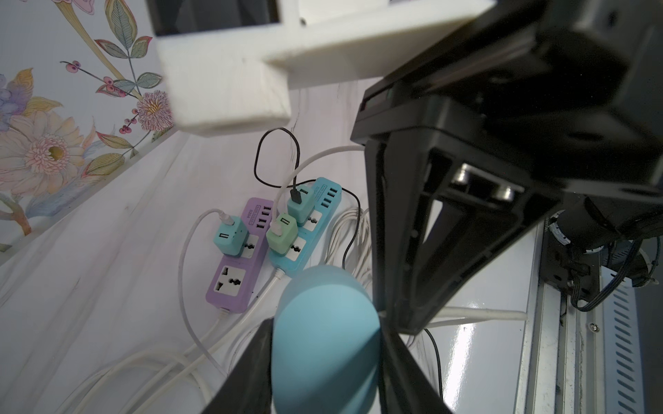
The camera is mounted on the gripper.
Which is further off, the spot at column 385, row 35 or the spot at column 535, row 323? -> My answer is the spot at column 535, row 323.
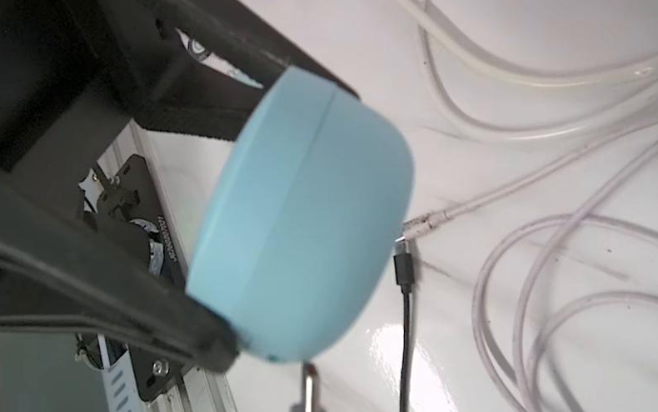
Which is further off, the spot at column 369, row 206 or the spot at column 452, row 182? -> My answer is the spot at column 452, row 182.
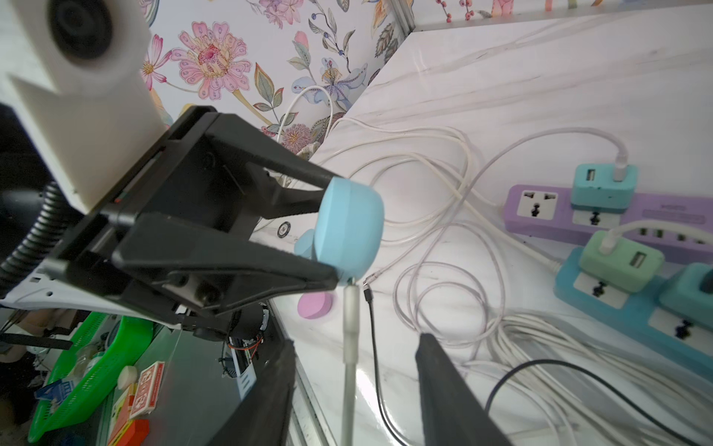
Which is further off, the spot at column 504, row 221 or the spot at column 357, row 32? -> My answer is the spot at column 357, row 32.
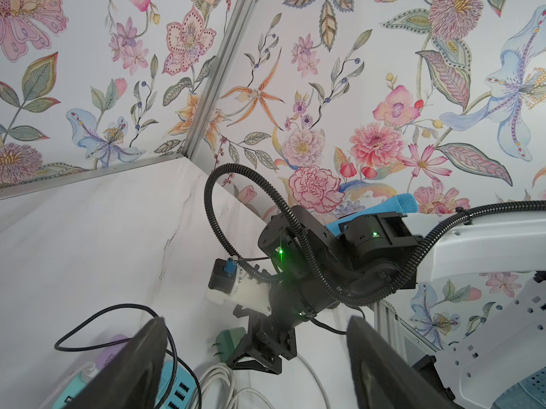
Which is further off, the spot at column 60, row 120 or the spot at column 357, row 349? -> My answer is the spot at column 60, row 120.
